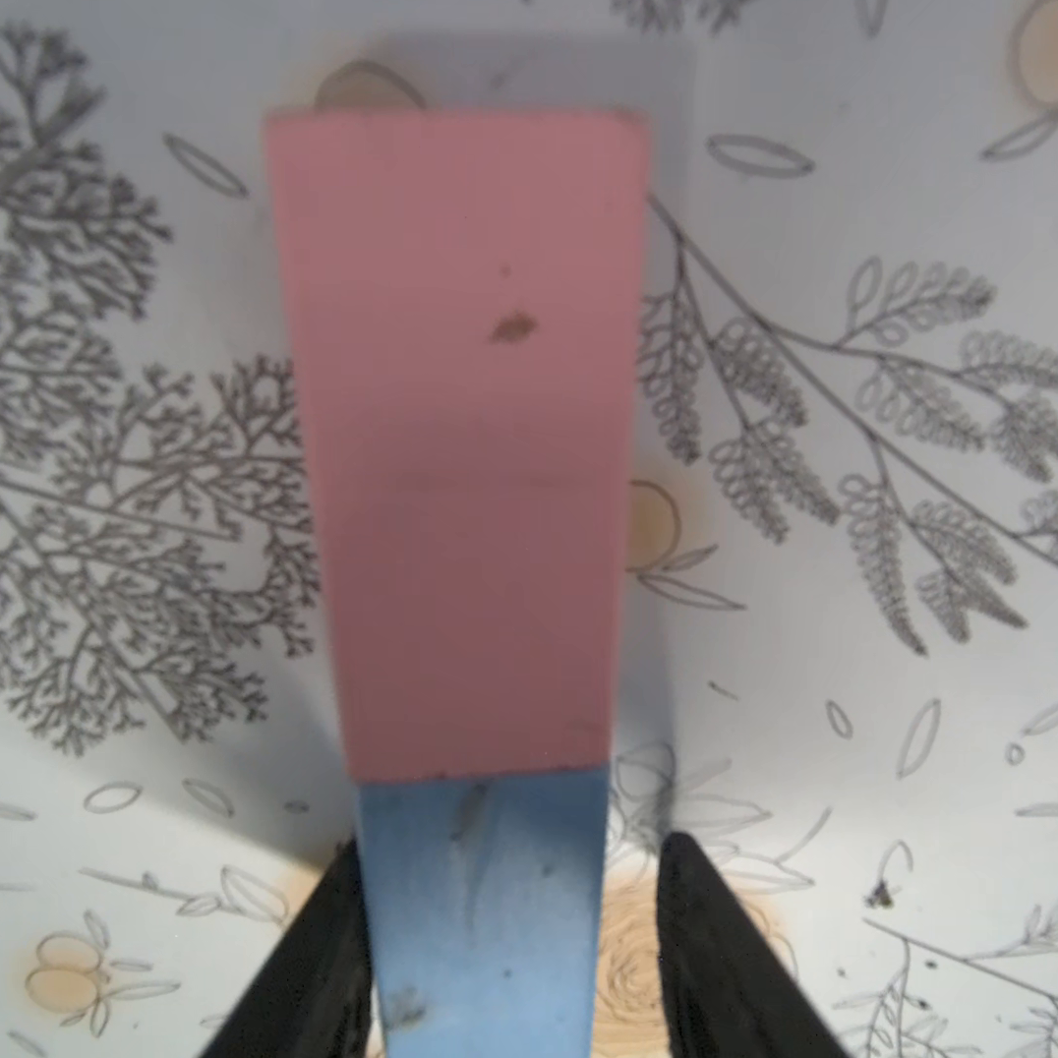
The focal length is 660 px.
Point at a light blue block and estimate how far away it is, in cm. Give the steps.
Position in the image: (482, 854)
Endpoints: (369, 924), (597, 924)
Size in the image = 597 - 369 = 228 px
Real size: about 2.8 cm
Depth = focal length * real size / size in the image = 660 * 2.8 / 228 = 8.1 cm
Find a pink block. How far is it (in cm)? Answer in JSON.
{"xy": [455, 224], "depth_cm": 5.1}
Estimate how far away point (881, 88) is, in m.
0.064
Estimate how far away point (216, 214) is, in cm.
6.3
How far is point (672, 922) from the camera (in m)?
0.079
